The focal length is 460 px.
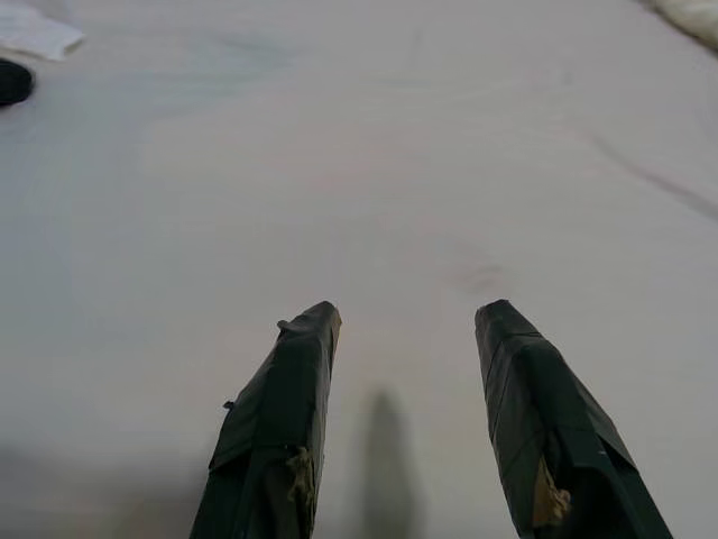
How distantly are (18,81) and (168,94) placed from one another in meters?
0.073

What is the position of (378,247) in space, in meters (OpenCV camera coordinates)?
(0.008, -0.007, 0.203)

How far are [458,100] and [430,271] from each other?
0.578 ft

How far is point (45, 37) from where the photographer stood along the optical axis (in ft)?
0.887

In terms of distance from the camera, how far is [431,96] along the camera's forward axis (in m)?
0.320

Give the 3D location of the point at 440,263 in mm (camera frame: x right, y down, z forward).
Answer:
(36, 0, 203)

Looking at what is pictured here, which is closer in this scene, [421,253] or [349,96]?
[421,253]

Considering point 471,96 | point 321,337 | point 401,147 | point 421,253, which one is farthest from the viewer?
point 471,96

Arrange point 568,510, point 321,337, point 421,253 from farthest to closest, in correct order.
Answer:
point 421,253 → point 321,337 → point 568,510

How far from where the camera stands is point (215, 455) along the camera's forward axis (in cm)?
6.5

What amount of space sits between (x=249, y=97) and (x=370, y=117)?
0.243ft

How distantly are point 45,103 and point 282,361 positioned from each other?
23.6cm

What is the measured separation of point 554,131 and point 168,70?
10.08 inches

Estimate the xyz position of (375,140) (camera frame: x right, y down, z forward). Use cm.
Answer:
(0.9, -7.1, 26.6)

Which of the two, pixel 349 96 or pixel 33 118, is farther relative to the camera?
pixel 349 96

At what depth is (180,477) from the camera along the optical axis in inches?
5.08

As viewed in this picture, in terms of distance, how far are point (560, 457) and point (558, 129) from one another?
12.06 inches

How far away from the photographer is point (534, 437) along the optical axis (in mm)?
68

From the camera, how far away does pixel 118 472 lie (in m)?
0.128

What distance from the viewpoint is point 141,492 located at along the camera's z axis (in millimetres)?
126

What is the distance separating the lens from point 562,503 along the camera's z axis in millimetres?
63

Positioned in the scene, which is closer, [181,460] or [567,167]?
[181,460]

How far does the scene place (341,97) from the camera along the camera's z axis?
29.4cm
